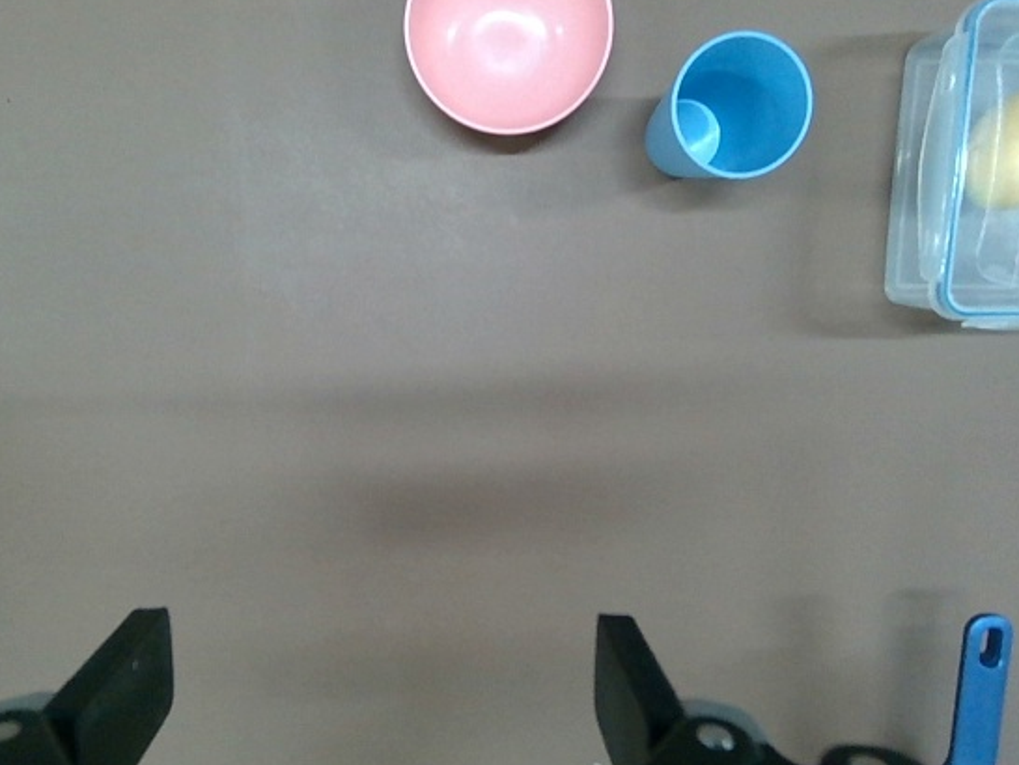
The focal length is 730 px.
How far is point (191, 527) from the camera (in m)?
0.563
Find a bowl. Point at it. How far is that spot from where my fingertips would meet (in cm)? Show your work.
Where the fingertips would meet: at (390, 629), depth ≈ 16.4 cm
Bowl: at (510, 23), depth ≈ 50.2 cm
Ahead = object depth - fingertip depth = 50.2 - 16.4 = 33.8 cm
Right of the fingertips ≈ 6.2 cm
Down from the fingertips ≈ -30.0 cm
Distance = √(ahead² + right² + down²) = √(33.8² + 6.2² + (-30.0)²) = 45.6 cm
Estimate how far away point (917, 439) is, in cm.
55.5
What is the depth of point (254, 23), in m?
0.516
